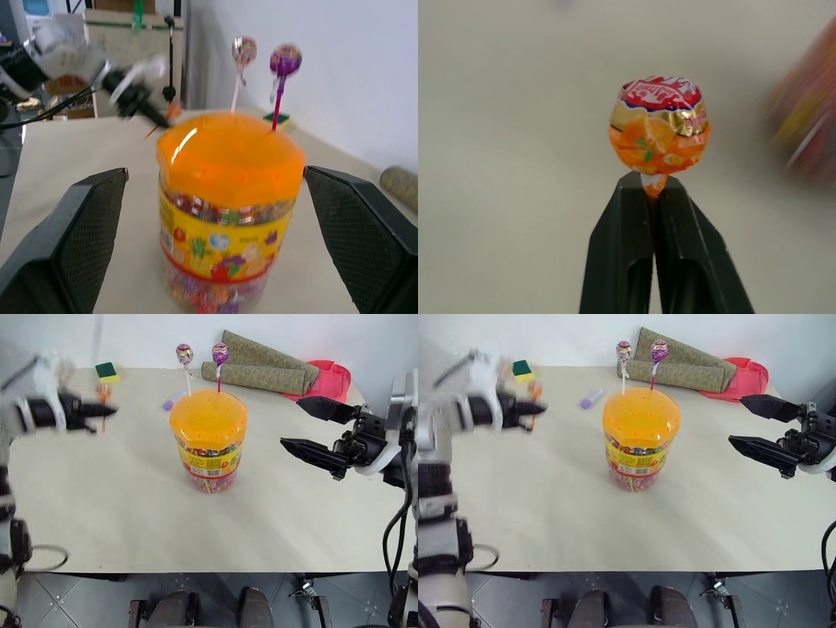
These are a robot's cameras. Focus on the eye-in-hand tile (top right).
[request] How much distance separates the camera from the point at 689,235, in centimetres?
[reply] 6 centimetres.
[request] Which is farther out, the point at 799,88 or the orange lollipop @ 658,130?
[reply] The point at 799,88.
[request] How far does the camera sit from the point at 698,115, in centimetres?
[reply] 7 centimetres.
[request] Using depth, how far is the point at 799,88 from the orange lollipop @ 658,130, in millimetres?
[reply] 176 millimetres.
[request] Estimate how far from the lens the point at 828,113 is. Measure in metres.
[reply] 0.16 metres.
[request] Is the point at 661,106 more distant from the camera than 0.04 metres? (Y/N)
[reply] Y.
